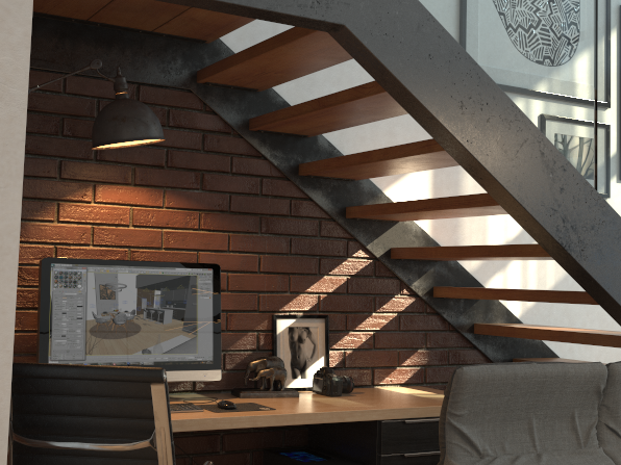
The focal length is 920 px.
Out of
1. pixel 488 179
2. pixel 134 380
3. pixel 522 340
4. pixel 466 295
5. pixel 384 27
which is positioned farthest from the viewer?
pixel 522 340

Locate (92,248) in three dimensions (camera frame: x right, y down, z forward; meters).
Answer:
(-0.85, 0.06, 3.61)

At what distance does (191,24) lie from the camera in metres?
3.58

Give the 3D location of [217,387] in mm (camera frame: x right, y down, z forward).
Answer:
(-387, 643, 3858)

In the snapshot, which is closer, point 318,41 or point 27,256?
point 318,41

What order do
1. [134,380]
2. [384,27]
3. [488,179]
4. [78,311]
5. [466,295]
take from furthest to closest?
[466,295]
[78,311]
[488,179]
[384,27]
[134,380]

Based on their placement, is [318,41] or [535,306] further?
[535,306]

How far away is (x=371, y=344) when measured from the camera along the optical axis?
4.25m

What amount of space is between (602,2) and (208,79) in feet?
5.13

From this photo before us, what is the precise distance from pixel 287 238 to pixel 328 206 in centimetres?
25

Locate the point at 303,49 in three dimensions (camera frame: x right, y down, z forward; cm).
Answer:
(-2, -65, 323)

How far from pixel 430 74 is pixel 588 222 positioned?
32.8 inches

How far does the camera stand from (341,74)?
4.21 meters

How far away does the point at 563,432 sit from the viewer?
3.05 m

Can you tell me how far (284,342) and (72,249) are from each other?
3.30 ft

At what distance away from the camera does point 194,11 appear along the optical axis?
3.41 metres

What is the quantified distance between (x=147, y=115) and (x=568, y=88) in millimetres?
1519

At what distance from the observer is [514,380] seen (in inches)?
113

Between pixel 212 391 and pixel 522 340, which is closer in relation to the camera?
pixel 212 391

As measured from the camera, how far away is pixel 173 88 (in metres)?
3.80

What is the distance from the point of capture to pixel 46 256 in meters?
3.52

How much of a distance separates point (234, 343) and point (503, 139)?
148 cm

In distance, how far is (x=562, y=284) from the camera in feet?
16.0
